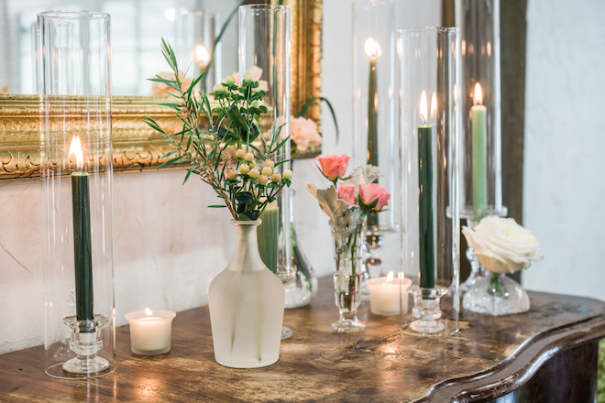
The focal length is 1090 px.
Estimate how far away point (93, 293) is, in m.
1.333
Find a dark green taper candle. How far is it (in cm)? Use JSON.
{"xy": [425, 200], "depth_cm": 152.6}
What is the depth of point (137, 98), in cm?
154.4
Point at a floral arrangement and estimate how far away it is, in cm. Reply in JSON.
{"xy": [225, 140], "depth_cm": 142.5}
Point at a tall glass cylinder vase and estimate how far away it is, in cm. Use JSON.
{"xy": [76, 192], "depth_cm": 130.0}
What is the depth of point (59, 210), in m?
1.312
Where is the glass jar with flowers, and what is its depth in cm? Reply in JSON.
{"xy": [244, 200], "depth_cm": 136.5}
